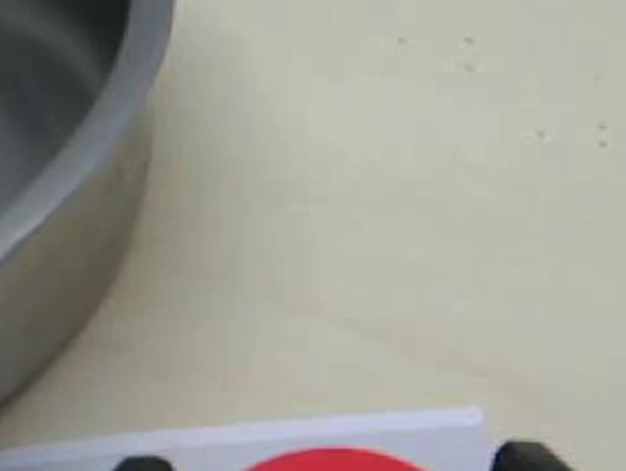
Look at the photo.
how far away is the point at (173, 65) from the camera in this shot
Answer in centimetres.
~24.8 centimetres
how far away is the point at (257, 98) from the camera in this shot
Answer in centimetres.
~23.8 centimetres
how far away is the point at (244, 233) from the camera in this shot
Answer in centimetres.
~21.1 centimetres
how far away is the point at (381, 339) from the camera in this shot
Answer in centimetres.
~19.2 centimetres
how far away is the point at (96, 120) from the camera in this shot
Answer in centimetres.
~16.6 centimetres
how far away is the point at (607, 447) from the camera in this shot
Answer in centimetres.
~17.5 centimetres
